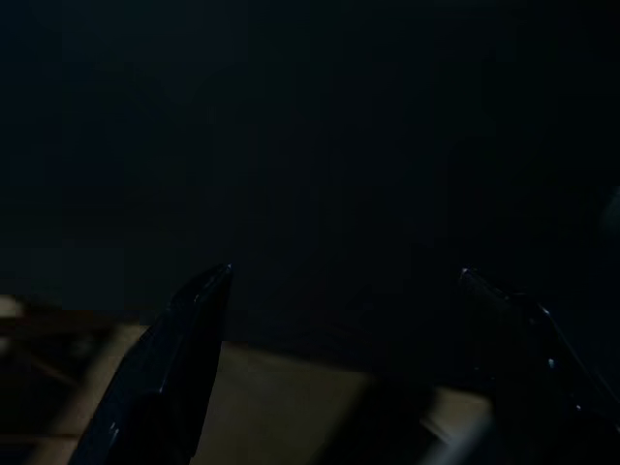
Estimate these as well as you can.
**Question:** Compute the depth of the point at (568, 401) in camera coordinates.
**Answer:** 6.6cm

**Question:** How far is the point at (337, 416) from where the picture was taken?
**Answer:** 85.8cm

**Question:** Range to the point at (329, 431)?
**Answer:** 85.5cm

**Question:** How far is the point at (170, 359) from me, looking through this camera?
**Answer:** 7.1cm

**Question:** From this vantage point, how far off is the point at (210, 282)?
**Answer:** 9.5cm

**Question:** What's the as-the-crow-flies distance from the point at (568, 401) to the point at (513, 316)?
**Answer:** 2.0cm

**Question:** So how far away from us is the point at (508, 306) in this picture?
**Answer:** 8.6cm

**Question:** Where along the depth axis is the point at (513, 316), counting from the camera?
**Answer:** 8.4cm

